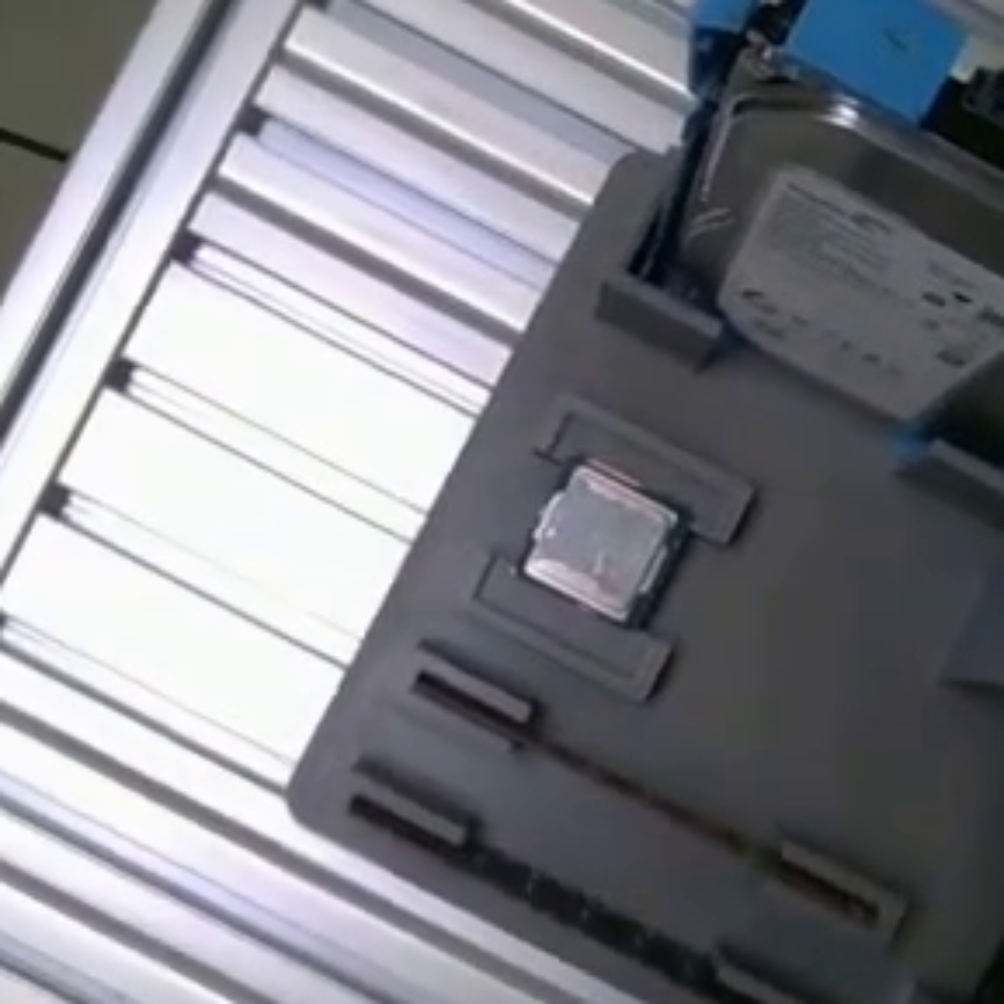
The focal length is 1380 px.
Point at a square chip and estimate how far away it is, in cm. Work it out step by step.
Location: (602, 550)
Edge pixels: (542, 511), (663, 572)
Apparent size = sqrt((663 - 542)^2 + (572 - 511)^2) = 136 px
True size: about 3.6 cm
Depth = focal length * true size / apparent size = 1380 * 3.6 / 136 = 36.5 cm
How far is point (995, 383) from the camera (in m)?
0.305
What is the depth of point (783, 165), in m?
0.255
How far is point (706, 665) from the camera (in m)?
0.373
